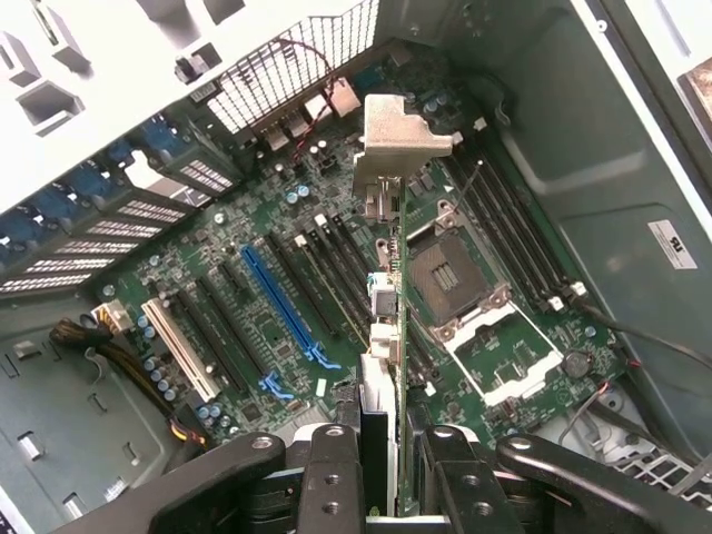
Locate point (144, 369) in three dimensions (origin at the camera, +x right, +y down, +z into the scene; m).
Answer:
(-0.159, 0.073, 0.328)

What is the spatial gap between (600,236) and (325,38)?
0.707 ft

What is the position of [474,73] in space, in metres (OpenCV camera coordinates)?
(0.087, -0.144, 0.315)

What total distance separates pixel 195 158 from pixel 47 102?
167 mm

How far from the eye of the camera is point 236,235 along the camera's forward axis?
331mm

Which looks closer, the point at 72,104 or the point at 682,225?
the point at 682,225

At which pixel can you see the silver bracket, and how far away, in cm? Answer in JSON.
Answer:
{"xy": [406, 132], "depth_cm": 12.0}

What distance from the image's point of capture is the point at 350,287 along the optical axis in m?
0.330

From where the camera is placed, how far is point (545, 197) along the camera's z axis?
329 mm

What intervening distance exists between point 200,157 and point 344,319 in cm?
15.7

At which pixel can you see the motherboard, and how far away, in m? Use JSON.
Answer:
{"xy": [200, 278], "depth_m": 0.324}

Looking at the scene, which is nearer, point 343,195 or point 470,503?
point 470,503

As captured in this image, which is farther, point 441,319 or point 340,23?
point 441,319

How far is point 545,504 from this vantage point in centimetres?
9.9

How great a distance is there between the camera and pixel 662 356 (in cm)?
30.0

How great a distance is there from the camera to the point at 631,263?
0.906 ft

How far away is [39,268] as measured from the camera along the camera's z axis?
0.244m

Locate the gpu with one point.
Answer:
(397, 322)

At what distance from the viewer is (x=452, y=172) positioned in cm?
33.4

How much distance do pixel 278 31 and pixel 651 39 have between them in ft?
0.520
